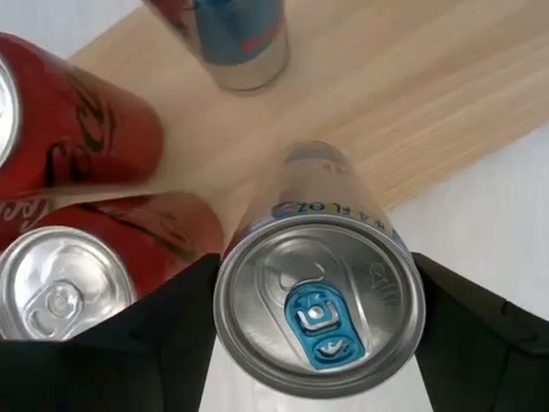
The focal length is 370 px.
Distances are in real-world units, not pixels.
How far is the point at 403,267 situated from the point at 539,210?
0.246m

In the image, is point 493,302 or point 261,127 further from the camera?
point 261,127

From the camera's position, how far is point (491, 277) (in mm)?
279

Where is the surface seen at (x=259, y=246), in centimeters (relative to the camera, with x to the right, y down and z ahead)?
(-0.4, 1.0, 8.9)

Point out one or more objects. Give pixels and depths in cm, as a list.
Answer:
- blue can [239, 40]: 14.4 cm

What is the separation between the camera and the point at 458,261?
0.919 feet

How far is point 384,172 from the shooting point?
9.06 inches

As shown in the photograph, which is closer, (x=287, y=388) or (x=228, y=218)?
(x=287, y=388)

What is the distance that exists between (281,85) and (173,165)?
0.283 ft

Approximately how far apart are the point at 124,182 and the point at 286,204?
0.141 metres

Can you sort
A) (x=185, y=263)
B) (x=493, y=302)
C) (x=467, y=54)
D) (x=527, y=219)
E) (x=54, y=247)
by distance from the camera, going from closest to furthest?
(x=493, y=302) → (x=54, y=247) → (x=185, y=263) → (x=467, y=54) → (x=527, y=219)

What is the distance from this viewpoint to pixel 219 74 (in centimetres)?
19.3

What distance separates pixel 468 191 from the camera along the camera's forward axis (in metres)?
0.275

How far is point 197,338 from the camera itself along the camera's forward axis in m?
0.090

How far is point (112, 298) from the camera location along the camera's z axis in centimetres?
12.5

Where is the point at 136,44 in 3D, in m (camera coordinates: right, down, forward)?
(-0.089, -0.105, 0.235)

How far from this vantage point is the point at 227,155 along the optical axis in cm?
23.7

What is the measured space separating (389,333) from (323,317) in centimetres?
1.6
